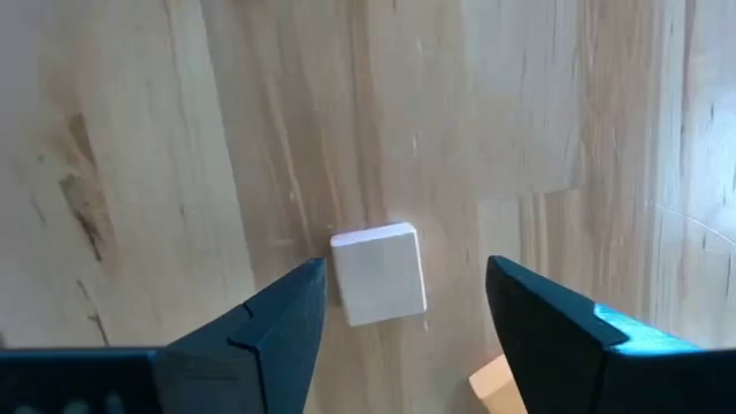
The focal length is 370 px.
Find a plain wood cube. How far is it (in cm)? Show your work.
Location: (374, 252)
Endpoints: (372, 229), (388, 317)
Apparent span = sqrt((388 - 372)**2 + (317 - 229)**2) = 89 px
Physical span ~ 3.6 cm
Depth = focal length * physical span / apparent span = 370 * 3.6 / 89 = 15.0 cm
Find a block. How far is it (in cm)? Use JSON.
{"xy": [491, 381], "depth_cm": 15.1}
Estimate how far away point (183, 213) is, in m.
0.13
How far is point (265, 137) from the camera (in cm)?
13.2
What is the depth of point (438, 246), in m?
0.15
